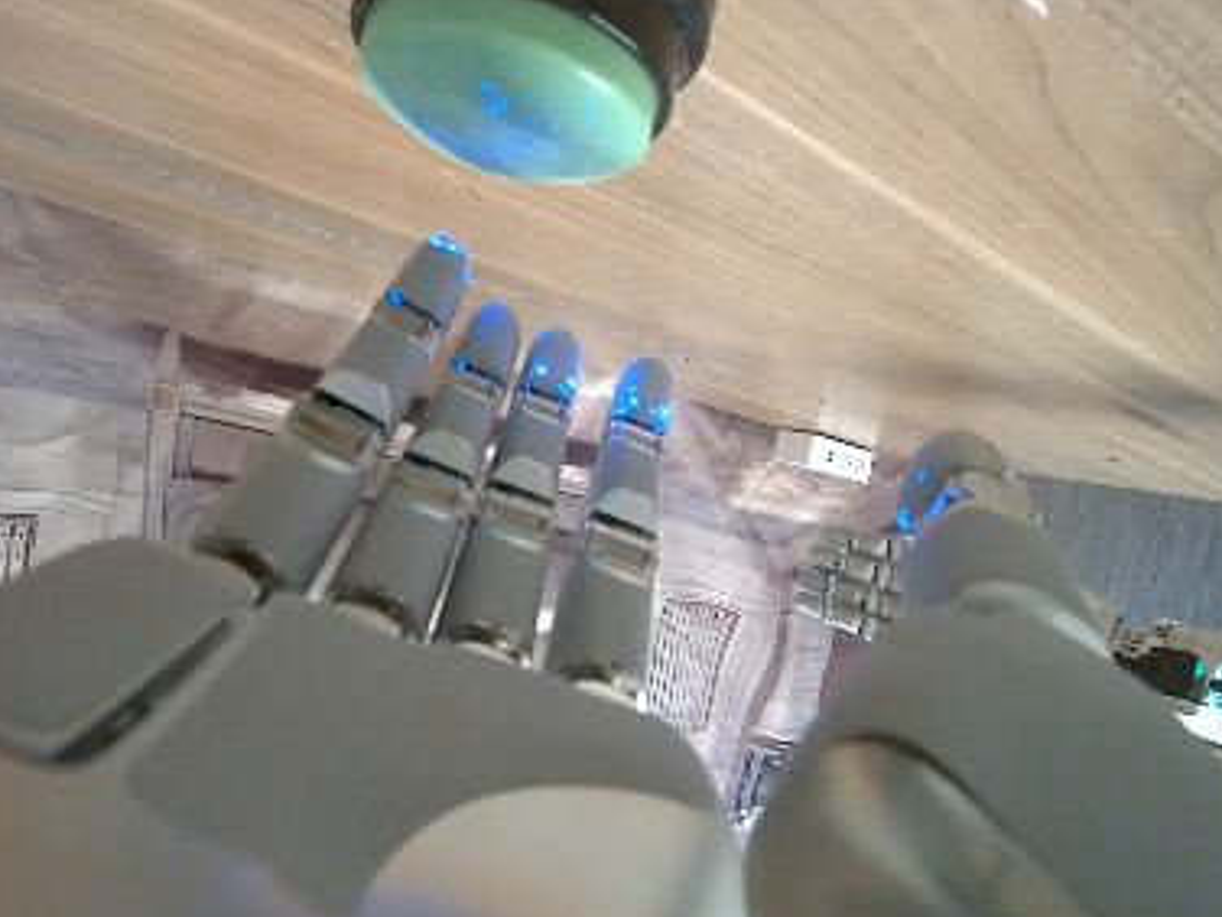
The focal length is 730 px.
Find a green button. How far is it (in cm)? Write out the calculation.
Pixel: (492, 73)
Edge pixels: (363, 35), (653, 132)
Size in the image = √((653 − 363)² + (132 − 35)²) = 306 px
Physical size ≈ 6.2 cm
Depth = focal length × physical size / size in the image = 730 × 6.2 / 306 = 14.8 cm
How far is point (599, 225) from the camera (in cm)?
33.9
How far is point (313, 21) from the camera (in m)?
0.214
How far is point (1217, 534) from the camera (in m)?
1.797
